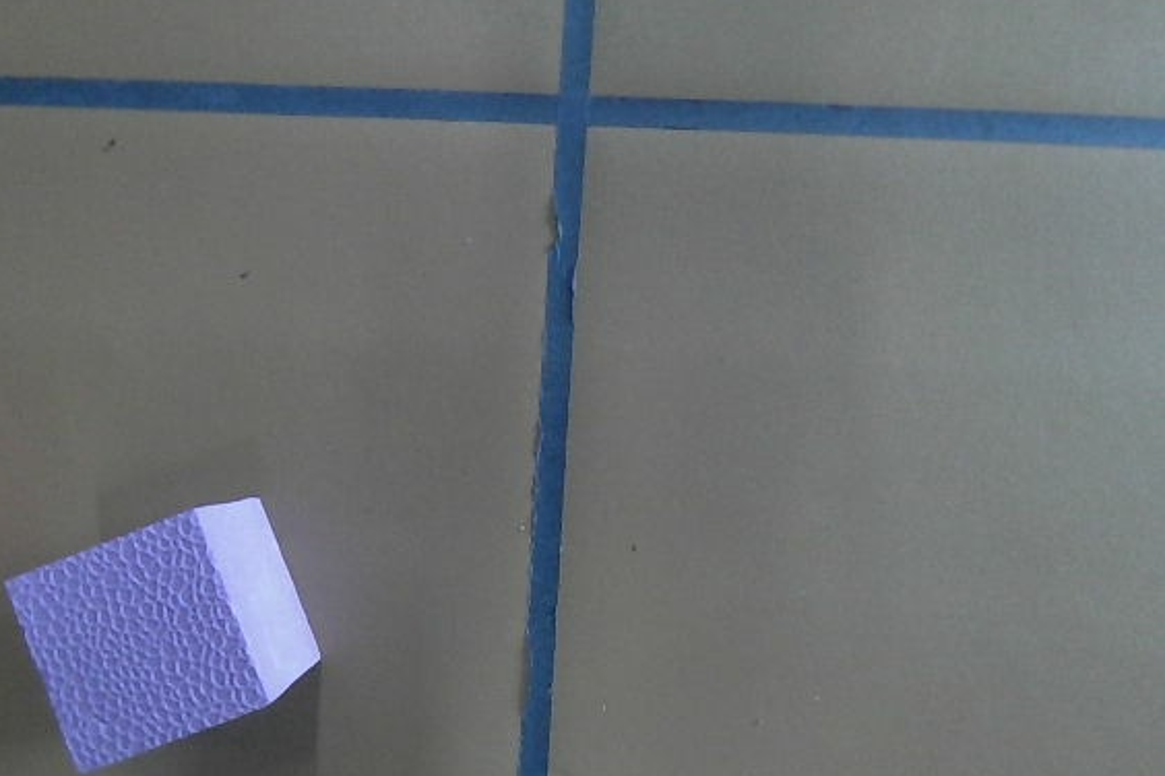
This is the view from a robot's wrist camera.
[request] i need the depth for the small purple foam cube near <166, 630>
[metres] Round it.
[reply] 0.28 metres
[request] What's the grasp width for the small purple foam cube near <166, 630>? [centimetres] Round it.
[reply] 8 centimetres
